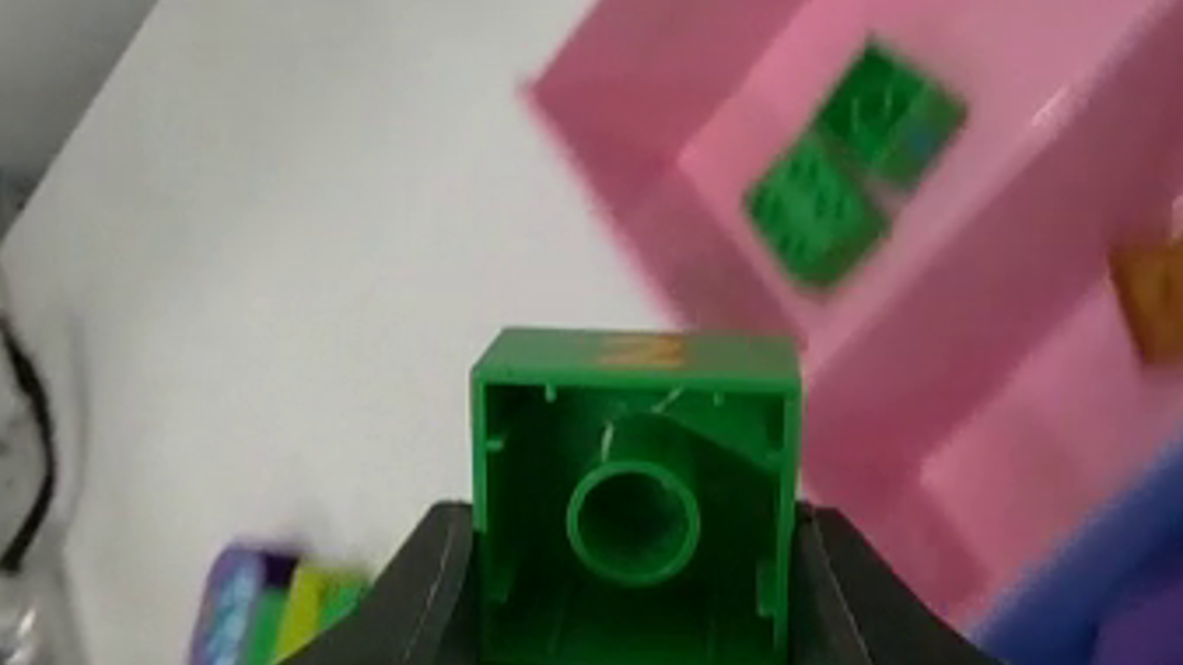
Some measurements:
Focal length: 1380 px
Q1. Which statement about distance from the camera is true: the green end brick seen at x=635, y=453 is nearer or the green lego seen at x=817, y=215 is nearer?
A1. The green end brick is nearer

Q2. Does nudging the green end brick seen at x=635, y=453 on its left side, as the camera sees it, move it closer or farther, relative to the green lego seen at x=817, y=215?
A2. Closer

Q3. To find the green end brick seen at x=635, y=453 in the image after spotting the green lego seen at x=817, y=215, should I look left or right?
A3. Left

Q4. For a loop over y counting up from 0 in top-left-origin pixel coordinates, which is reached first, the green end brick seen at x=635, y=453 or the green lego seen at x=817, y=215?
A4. The green lego

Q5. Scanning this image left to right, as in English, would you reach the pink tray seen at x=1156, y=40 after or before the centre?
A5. After

